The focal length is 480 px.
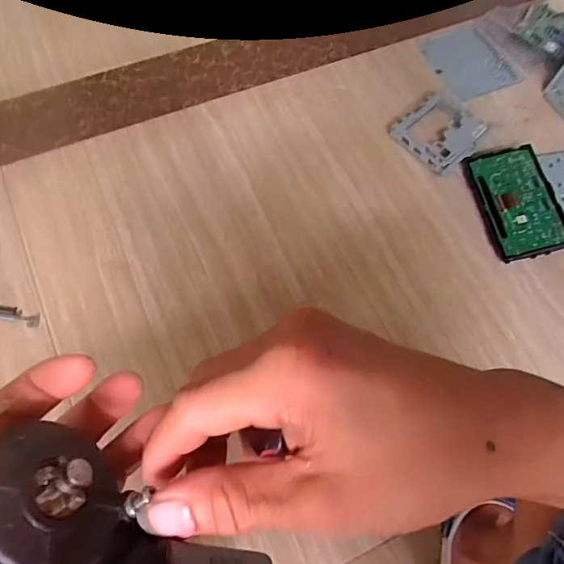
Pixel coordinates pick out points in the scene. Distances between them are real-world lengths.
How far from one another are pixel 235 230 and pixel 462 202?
0.384m

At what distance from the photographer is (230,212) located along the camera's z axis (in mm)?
822

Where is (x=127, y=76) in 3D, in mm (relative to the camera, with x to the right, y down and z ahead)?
(-297, -395, 929)

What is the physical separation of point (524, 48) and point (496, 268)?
46.5cm

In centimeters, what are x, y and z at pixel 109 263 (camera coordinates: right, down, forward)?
(-27.6, -3.0, 77.4)

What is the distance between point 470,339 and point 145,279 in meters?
0.517

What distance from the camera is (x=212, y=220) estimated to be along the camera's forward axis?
2.675ft

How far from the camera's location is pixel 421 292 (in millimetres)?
762

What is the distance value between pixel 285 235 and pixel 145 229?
0.760 feet

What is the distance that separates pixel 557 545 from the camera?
1.027 feet

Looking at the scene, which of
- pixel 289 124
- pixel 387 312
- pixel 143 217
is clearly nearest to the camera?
pixel 387 312

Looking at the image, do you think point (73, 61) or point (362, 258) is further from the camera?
point (73, 61)

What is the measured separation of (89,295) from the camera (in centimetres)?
75.2

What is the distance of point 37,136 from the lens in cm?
88.1

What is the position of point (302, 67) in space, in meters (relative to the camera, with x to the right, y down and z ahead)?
(0.040, -0.415, 0.936)

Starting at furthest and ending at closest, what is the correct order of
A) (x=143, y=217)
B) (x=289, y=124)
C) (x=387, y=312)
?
(x=289, y=124) > (x=143, y=217) > (x=387, y=312)

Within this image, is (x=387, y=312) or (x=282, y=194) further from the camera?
(x=282, y=194)

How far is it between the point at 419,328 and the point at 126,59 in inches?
29.63

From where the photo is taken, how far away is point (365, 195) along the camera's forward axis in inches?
33.07

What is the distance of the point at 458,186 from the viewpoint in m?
0.826

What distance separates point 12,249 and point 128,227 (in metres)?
0.187

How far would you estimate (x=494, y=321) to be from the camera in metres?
0.746

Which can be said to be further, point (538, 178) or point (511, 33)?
point (511, 33)
